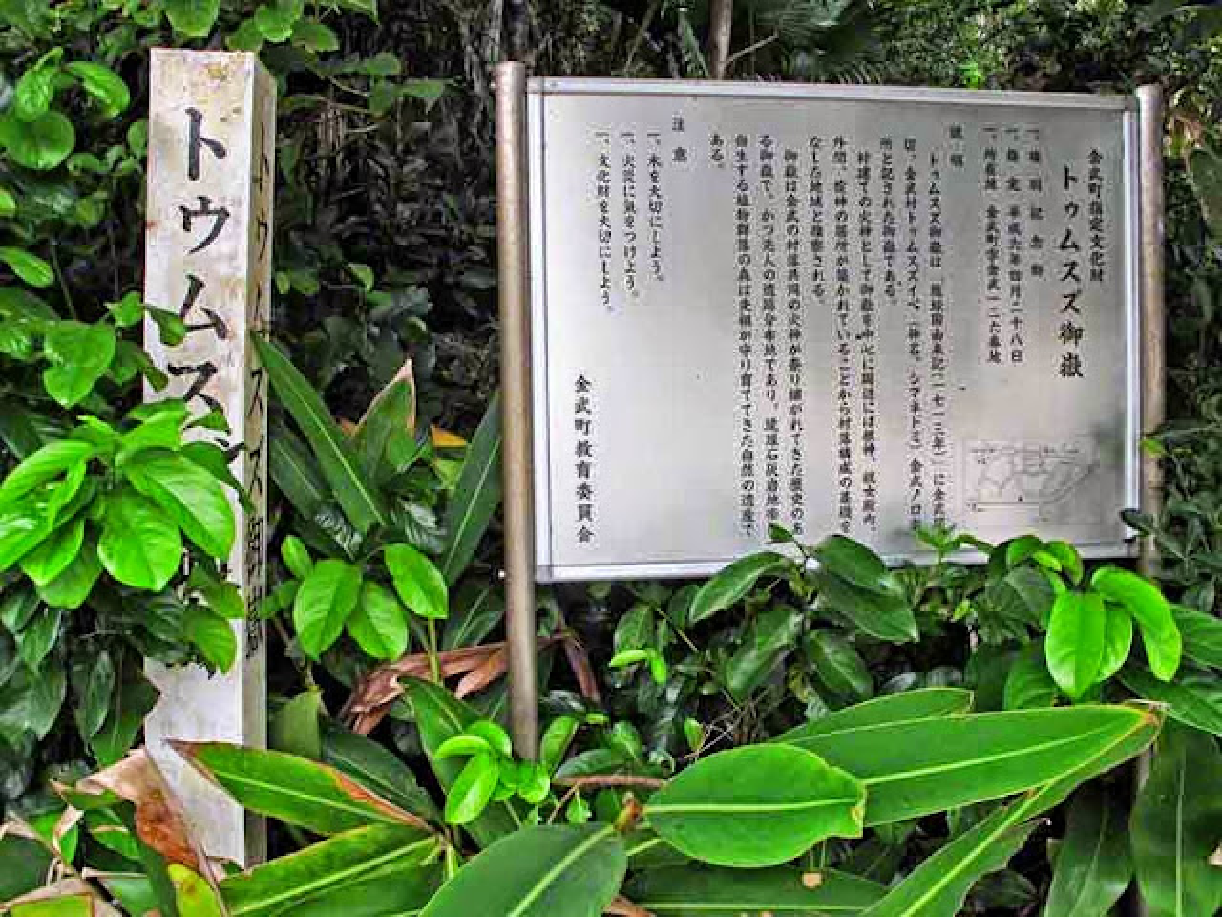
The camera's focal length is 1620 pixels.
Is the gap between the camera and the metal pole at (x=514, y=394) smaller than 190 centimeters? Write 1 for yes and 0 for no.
0
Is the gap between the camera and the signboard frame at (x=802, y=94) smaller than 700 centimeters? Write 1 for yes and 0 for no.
1
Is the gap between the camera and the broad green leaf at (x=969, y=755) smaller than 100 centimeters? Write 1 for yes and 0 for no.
0
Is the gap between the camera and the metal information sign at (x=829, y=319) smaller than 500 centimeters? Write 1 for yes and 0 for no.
1
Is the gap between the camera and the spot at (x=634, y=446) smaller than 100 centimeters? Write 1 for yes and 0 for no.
0
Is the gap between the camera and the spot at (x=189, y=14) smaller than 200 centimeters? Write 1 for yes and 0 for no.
0
